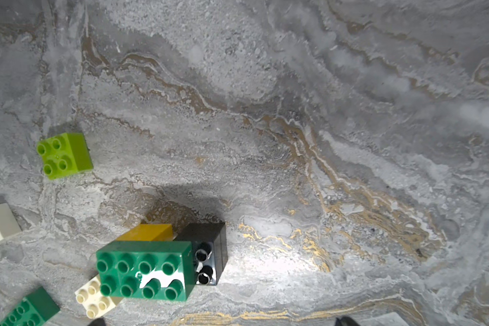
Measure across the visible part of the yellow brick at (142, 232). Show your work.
True size ≈ 3.8 cm
Opposite edges: (126, 232), (172, 232)
Size in pixels = 172 − 126 = 46 px
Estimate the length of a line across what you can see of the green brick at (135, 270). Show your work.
True size ≈ 6.6 cm
Opposite edges: (98, 270), (193, 271)
Size in pixels = √((193 − 98)² + (271 − 270)²) = 95 px
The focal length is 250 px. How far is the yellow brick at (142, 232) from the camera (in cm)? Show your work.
Distance = focal length × true size ÷ size in pixels = 250 × 3.8 ÷ 46 = 20.7 cm
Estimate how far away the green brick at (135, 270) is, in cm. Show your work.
Distance = focal length × true size ÷ size in pixels = 250 × 6.6 ÷ 95 = 17.4 cm
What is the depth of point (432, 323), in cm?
18.5
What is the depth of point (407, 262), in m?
0.181
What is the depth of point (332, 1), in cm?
16.4
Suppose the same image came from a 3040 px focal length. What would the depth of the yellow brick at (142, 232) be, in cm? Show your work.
Distance = focal length × true size ÷ size in pixels = 3040 × 3.8 ÷ 46 = 251.1 cm
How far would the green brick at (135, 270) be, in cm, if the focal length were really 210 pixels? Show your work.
Distance = focal length × true size ÷ size in pixels = 210 × 6.6 ÷ 95 = 14.6 cm
